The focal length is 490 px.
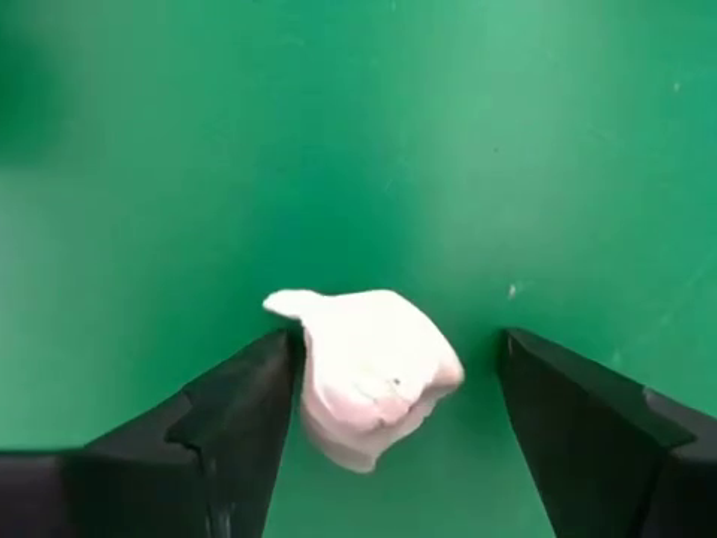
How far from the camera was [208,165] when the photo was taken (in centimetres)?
10.7

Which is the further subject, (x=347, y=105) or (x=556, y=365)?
(x=347, y=105)

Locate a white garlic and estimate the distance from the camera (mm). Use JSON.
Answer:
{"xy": [371, 371], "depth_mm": 92}

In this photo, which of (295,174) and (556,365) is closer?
(556,365)

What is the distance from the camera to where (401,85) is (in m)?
0.106

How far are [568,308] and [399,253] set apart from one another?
40mm

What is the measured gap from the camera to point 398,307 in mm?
99

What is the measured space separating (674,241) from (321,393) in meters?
0.085

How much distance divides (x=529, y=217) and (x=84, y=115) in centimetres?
10.1

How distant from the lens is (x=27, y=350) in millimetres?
108

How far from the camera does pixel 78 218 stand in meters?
0.107

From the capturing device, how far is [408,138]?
10.7 centimetres

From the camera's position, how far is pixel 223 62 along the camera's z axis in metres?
0.106

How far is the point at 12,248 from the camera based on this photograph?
0.351 ft

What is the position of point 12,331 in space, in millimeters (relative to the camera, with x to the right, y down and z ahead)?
(-79, 14, 108)

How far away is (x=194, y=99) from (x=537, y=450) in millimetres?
100

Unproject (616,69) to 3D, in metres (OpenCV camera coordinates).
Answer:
(0.056, -0.044, 0.107)
